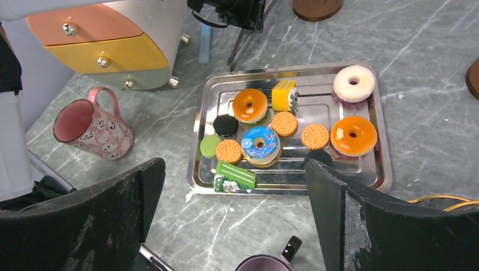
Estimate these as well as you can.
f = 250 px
Input: To guard the orange doughnut at column 353, row 131 against a sideways collision with the black treat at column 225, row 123, on which side of the orange doughnut at column 353, row 131 should a bumper go, left or right?
Output: left
Input: Suppose a detector swapped the horizontal pixel positions of the orange doughnut at column 353, row 131 and the blue doughnut at column 261, row 134, with x growing rightward. Would the x-value it gives the blue doughnut at column 261, row 134 be too small or too large?
Output: too large
